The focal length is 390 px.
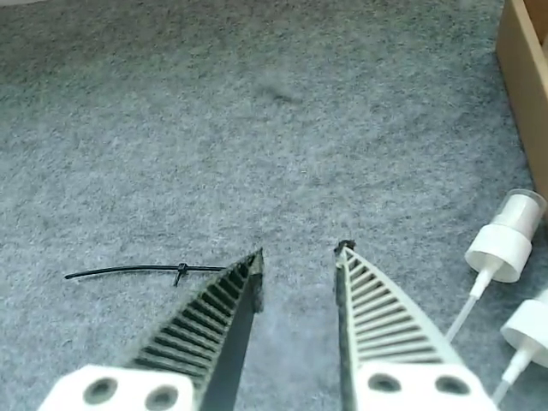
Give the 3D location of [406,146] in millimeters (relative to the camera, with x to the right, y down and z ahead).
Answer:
(78, -34, 227)

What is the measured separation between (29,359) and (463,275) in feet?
0.775

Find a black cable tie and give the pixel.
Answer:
[146,268]

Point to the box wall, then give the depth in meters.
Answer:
[524,81], 0.199 meters

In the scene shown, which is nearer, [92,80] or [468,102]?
[468,102]

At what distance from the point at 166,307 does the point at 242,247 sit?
53 millimetres

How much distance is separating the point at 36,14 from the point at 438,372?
50.5 cm

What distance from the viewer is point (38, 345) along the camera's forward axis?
0.220 metres

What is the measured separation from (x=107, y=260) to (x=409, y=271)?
175 millimetres

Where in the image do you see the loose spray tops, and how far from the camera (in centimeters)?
[507,247], 16.7 centimeters

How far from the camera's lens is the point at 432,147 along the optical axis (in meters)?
0.223

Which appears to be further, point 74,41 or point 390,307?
point 74,41

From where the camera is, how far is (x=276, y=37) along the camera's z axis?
30.4 cm

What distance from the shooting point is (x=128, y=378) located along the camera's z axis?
0.074m

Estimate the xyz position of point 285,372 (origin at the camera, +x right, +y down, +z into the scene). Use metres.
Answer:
(0.006, 0.078, 0.182)

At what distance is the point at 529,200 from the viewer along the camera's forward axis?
0.584ft

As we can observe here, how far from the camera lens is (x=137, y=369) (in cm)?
8.2

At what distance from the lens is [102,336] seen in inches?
8.39

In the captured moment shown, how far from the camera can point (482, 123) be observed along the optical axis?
0.223 meters

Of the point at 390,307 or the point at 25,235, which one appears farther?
the point at 25,235
